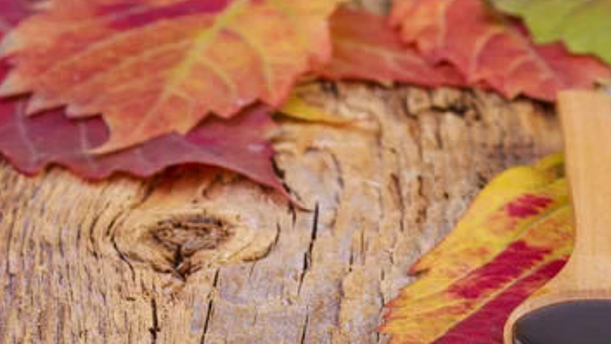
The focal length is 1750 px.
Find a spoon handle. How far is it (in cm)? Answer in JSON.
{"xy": [591, 175], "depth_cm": 31.9}
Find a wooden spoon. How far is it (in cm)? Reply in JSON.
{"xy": [598, 260], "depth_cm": 29.5}
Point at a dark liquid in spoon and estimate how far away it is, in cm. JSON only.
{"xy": [599, 339], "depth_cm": 27.6}
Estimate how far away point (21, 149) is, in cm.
34.7
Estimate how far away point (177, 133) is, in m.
0.343
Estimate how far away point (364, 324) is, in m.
0.303
